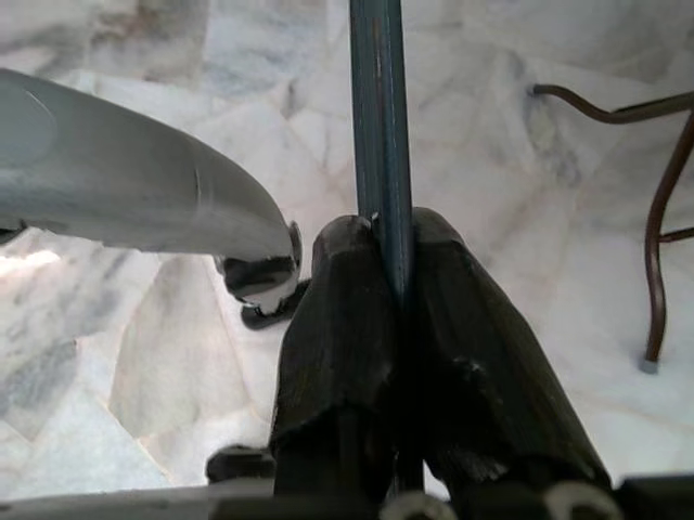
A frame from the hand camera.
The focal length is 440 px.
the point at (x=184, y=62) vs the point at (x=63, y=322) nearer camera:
the point at (x=63, y=322)
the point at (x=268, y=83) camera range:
1.057 m
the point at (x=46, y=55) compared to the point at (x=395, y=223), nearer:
the point at (x=395, y=223)
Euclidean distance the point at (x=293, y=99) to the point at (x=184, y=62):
0.326 m
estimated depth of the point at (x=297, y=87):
1.048 m
